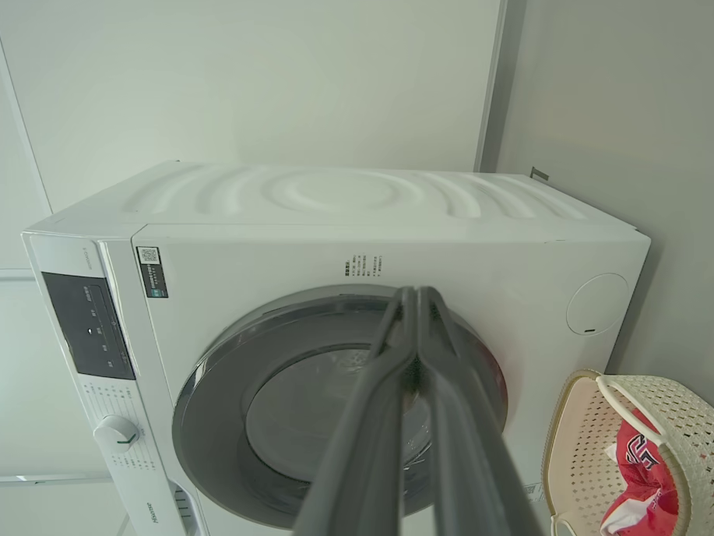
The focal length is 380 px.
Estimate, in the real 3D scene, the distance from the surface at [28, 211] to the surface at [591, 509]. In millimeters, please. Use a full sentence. The vector from the surface at [28, 211] to the surface at [591, 509] has a length of 1311 millimetres.
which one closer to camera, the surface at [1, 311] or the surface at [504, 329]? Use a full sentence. Between the surface at [504, 329] and the surface at [1, 311], the nearer to the camera turns out to be the surface at [504, 329].
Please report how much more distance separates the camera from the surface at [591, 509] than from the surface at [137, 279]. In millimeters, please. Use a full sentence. The additional distance from the camera to the surface at [591, 509], beyond the surface at [137, 279], is 85 millimetres.
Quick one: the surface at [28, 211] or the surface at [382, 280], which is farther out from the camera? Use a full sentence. Of the surface at [382, 280] and the surface at [28, 211], the one farther from the camera is the surface at [28, 211].
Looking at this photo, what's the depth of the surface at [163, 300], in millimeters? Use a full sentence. In camera coordinates, the surface at [163, 300] has a depth of 453 millimetres.
